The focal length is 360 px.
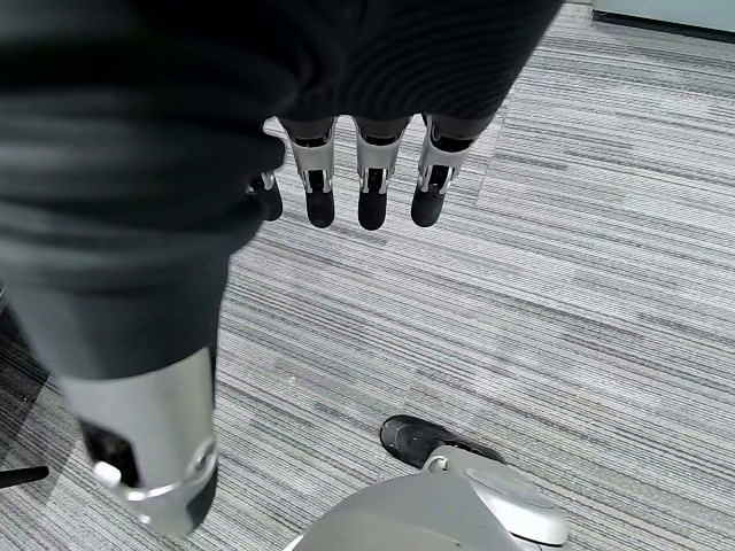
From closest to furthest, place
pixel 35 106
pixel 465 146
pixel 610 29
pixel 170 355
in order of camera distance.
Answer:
pixel 35 106 < pixel 170 355 < pixel 465 146 < pixel 610 29

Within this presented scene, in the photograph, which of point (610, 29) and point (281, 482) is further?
point (610, 29)

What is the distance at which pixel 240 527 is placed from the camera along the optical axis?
1.846 ft

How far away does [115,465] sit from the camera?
6.5 cm

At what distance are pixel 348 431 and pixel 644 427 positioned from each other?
0.406m

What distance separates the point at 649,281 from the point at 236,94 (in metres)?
0.663

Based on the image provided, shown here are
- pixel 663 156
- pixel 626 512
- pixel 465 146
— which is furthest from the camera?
pixel 663 156

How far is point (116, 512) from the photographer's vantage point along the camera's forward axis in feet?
2.008

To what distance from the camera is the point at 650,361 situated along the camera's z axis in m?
0.502

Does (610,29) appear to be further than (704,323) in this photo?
Yes

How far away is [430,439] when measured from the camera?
48.3cm

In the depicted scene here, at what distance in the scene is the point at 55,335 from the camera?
0.052 metres

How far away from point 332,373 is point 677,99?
2.448 ft

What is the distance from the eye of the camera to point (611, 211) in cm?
57.5

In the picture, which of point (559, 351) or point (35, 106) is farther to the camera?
point (559, 351)

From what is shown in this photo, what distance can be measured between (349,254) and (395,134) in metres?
0.522

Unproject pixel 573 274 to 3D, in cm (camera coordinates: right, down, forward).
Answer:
(34.5, -2.7, 55.8)

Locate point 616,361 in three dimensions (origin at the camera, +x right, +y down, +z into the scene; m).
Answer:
(0.377, 0.097, 0.512)

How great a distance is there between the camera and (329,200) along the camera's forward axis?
19.1 centimetres

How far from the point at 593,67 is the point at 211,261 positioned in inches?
33.93

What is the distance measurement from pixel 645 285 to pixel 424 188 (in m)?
0.542

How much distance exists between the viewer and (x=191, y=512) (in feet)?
0.277

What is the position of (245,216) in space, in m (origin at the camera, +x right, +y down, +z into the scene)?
(-0.019, -0.014, 0.065)
